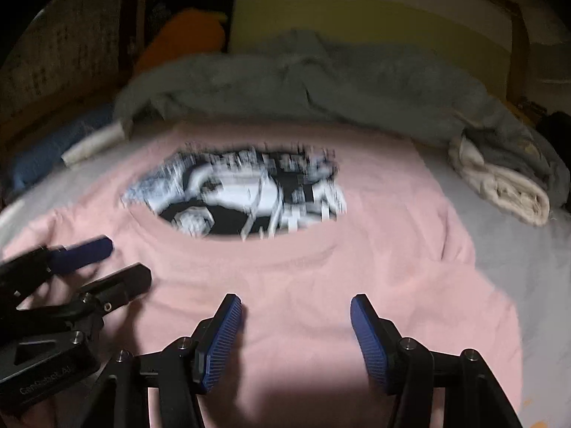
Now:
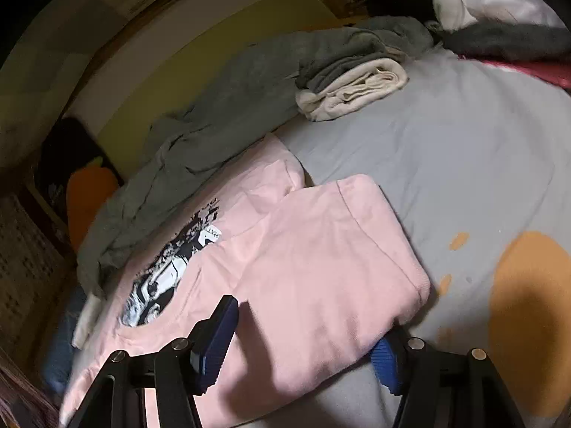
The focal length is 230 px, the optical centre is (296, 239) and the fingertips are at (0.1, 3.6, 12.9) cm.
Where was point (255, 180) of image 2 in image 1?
[402, 187]
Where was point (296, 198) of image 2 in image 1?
[470, 279]
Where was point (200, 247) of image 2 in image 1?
[309, 200]
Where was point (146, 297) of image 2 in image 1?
[193, 188]
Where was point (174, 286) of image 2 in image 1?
[249, 214]
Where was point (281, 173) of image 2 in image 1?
[442, 216]
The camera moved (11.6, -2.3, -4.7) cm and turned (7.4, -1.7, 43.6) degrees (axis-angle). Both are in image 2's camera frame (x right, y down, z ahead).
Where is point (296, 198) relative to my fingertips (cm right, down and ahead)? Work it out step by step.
Match in image 1: (470, 279)
Lens distortion: too large to triangulate
Depth by eye ~ 17.8 cm
Right of the camera = (x - centre x) * depth / focal length = (296 - 296) * 17.8 / 230 = 0.0 cm
Down from the camera = (y - centre y) * depth / focal length = (198 - 239) * 17.8 / 230 = -3.2 cm
From the fingertips = (right, down, depth) - fingertips = (0.0, -3.2, 17.8) - (0.1, 3.6, 12.9) = (-0.1, -6.8, 4.9) cm
Between the fingers? no
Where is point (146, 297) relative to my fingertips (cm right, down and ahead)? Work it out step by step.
Match in image 1: (193, 188)
Lens distortion: too large to triangulate
Depth by eye ~ 27.3 cm
Right of the camera ~ -21.8 cm
Down from the camera ~ 8.5 cm
From the fingertips = (right, down, depth) - fingertips = (-21.8, 8.5, 27.3) - (0.1, 3.6, 12.9) = (-21.9, 4.9, 14.4) cm
Between the fingers? no
